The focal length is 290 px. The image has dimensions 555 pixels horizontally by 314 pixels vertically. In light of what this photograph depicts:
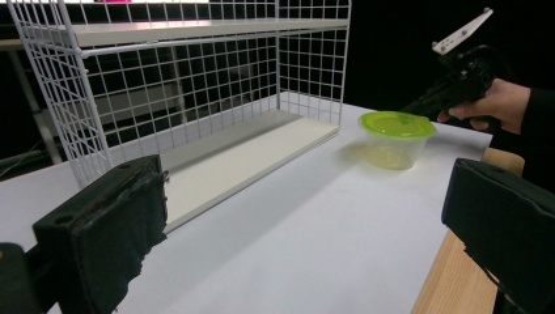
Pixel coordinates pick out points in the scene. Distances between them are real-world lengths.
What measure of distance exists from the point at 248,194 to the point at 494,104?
0.380 metres

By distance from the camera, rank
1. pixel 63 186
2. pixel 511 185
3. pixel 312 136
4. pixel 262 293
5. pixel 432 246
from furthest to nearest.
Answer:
pixel 312 136 → pixel 63 186 → pixel 432 246 → pixel 262 293 → pixel 511 185

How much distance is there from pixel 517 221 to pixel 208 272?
0.245m

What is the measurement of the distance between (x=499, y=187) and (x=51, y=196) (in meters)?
0.453

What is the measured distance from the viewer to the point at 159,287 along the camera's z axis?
9.68 inches

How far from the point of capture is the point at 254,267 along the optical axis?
26.6 centimetres

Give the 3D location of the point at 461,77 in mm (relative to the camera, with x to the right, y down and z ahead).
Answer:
(272, -118, 417)

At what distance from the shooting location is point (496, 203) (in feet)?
0.238

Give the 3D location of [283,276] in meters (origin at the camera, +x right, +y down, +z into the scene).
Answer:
(0.005, 0.108, 0.256)

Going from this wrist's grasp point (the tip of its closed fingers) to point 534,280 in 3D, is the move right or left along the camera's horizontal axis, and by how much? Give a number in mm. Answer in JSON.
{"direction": "right", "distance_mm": 49}

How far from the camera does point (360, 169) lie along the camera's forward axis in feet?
1.397

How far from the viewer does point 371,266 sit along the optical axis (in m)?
0.267

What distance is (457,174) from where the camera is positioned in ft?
0.278

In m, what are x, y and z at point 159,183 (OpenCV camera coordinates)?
(-0.035, 0.008, 0.085)

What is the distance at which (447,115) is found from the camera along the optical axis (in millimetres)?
467

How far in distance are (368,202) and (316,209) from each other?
0.069 m

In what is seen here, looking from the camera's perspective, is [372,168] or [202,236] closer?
[202,236]

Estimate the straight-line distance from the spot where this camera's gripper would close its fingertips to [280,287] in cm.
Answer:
17.1

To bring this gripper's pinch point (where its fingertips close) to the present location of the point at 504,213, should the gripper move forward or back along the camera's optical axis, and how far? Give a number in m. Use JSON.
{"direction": "back", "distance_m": 0.043}

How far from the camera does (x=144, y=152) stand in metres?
0.466

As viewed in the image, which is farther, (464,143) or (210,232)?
(464,143)

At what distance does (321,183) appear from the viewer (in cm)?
39.2

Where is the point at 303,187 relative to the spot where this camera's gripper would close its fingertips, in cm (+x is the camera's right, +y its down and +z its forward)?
(2.5, 3.4, 27.0)

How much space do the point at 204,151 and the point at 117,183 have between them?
0.389 metres

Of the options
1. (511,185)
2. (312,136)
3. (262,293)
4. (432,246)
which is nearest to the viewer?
(511,185)

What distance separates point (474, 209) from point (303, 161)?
14.49 inches
